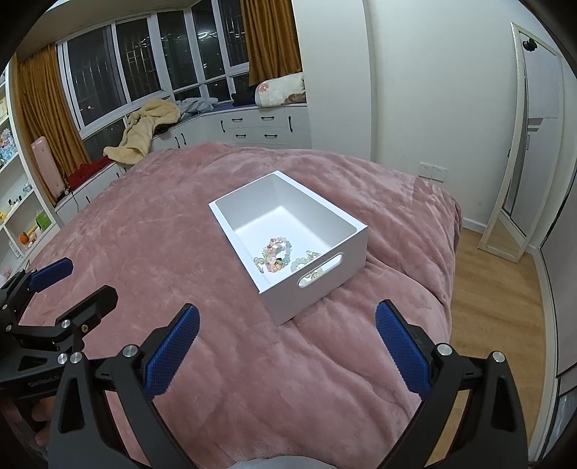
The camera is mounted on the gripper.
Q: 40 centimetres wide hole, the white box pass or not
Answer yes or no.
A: Yes
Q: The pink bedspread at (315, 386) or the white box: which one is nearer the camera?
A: The pink bedspread
